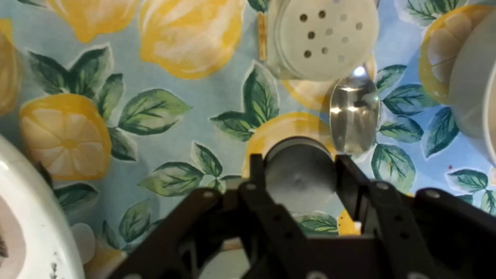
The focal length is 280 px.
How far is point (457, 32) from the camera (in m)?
0.207
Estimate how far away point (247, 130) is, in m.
0.229
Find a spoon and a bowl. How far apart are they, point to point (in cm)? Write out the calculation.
Spoon: pixel (355, 102), depth ≈ 20.2 cm
Bowl: pixel (472, 81), depth ≈ 17.0 cm
Offset in the image plane ≈ 5.9 cm
Depth offset = 20.2 - 17.0 = 3.2 cm
Distance = √(offset in the image plane² + depth offset²) = √(5.9² + 3.2²) = 6.7 cm
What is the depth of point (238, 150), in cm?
23.4
